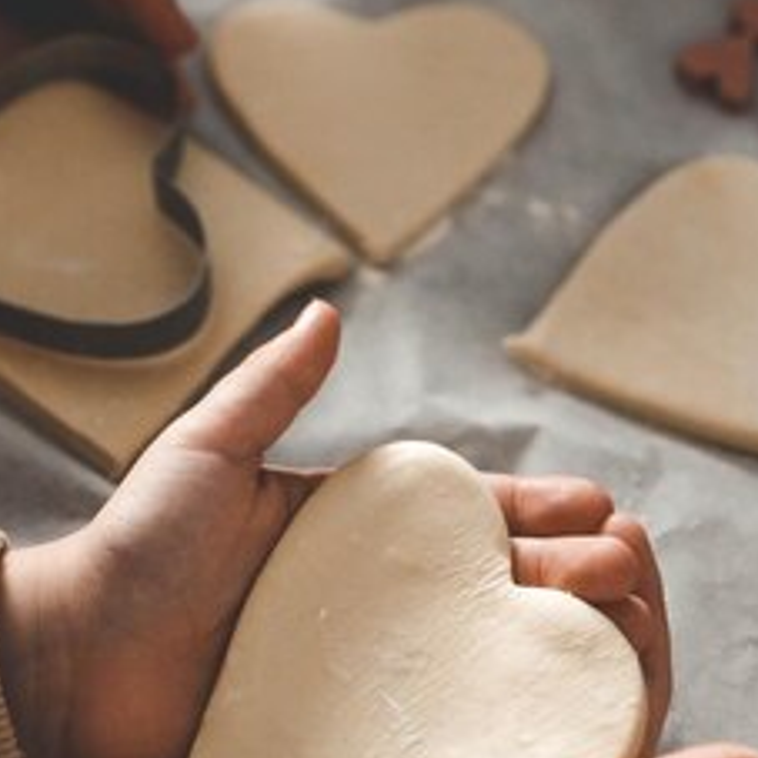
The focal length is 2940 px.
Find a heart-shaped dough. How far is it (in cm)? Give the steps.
Position in the image: (409, 672)
Edges: (208, 706), (619, 636)
Size in pixels = sqrt((619 - 208)**2 + (706 - 636)**2) = 417 px
Actual size ~ 8.4 cm
Distance from the camera = focal length * actual size / size in pixels = 2940 * 8.4 / 417 = 59.2 cm
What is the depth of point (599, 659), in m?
0.579
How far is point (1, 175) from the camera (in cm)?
71.3
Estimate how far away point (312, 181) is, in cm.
73.8
